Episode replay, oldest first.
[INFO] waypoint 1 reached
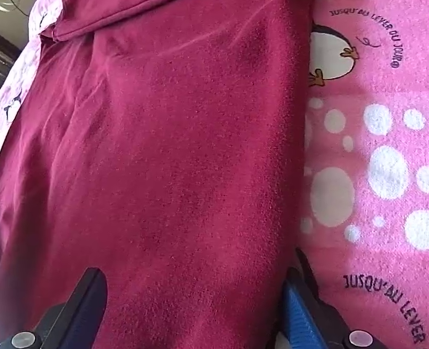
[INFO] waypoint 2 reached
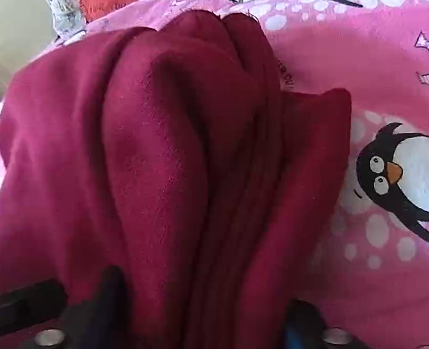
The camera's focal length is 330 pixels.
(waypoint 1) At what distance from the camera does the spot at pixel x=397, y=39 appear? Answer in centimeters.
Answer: Approximately 12.9 cm.
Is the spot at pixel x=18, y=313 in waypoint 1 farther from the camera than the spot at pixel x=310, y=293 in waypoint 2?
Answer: Yes.
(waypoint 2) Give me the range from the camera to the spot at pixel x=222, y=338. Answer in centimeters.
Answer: Approximately 8.9 cm.
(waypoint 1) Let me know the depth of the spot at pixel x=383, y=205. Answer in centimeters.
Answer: Approximately 10.7 cm.
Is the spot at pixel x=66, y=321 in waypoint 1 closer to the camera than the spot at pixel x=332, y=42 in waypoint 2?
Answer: Yes.
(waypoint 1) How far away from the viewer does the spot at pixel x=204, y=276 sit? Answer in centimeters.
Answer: Approximately 12.8 cm.
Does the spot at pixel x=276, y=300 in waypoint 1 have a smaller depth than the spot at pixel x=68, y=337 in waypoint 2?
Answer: No.
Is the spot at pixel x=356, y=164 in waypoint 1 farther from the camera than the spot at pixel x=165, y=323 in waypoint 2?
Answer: Yes.
